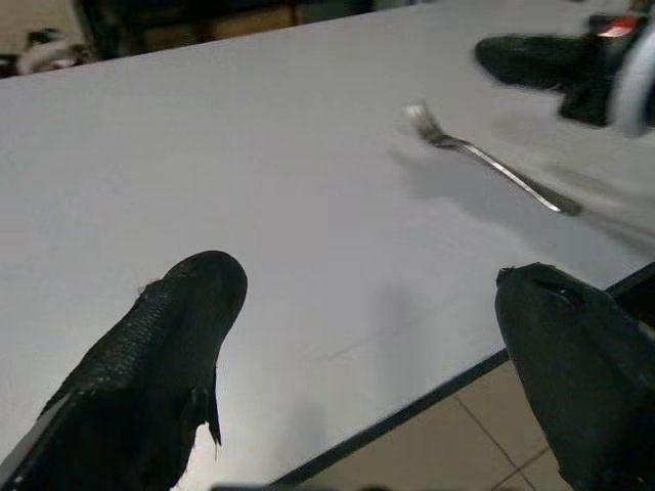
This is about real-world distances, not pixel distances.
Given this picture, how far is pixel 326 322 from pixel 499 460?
74.5cm

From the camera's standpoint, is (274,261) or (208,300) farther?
(274,261)

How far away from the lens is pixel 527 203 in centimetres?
31.7

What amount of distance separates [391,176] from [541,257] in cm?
13.4

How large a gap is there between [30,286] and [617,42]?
37.3 centimetres

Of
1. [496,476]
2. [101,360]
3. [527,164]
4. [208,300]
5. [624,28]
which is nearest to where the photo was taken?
[101,360]

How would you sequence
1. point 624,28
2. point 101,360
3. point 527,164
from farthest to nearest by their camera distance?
point 527,164, point 624,28, point 101,360

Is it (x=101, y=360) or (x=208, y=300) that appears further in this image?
(x=208, y=300)

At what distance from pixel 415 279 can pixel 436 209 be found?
0.077 meters

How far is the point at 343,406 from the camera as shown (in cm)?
20.6

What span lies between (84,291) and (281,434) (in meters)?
0.163

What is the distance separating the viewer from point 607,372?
0.065m

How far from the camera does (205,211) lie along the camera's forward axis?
12.78 inches

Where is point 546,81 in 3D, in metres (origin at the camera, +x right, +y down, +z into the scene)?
(0.129, -0.098, 0.248)

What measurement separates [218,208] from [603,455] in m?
0.300

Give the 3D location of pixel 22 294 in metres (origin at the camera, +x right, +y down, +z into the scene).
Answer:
(-0.199, 0.032, 0.267)

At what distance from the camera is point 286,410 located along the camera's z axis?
20.6 cm

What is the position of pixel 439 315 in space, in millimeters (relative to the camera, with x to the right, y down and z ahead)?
(63, 41, 242)

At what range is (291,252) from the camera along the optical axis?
28.7 centimetres

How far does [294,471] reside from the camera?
0.186m

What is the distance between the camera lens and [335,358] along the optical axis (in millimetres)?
225

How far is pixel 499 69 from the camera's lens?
0.265 metres
